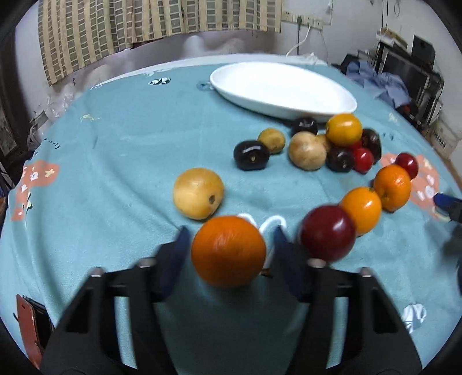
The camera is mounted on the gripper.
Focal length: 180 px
<question>If someone said the yellow pear-like fruit at column 199, row 193 is to the right of the dark red apple at column 327, row 234 in this photo, would they be wrong?</question>
<answer>yes</answer>
<question>From the camera's view, which side of the dark red apple at column 327, row 234 should you push, right or left, to slide it toward the yellow pear-like fruit at column 199, row 193?</question>
<answer>right</answer>
